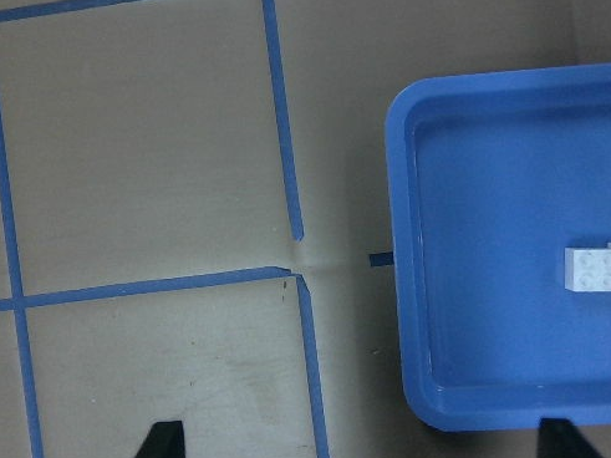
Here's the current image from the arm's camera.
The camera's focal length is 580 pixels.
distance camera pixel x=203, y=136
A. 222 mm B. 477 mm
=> B
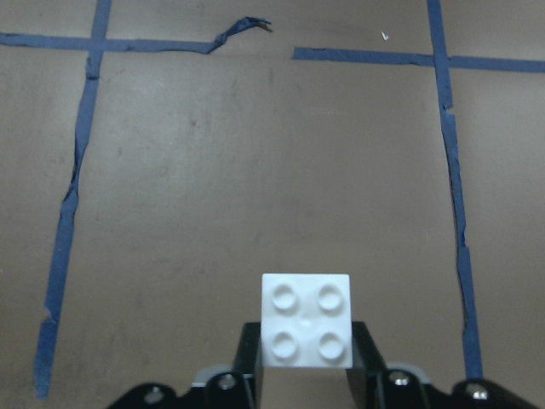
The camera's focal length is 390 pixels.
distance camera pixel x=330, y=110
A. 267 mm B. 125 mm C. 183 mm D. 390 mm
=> A
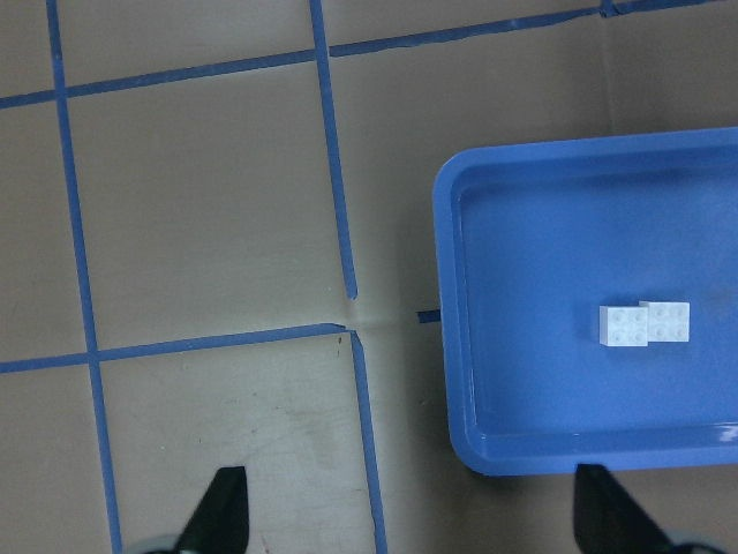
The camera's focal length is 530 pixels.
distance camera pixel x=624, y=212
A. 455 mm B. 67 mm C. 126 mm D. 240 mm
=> A
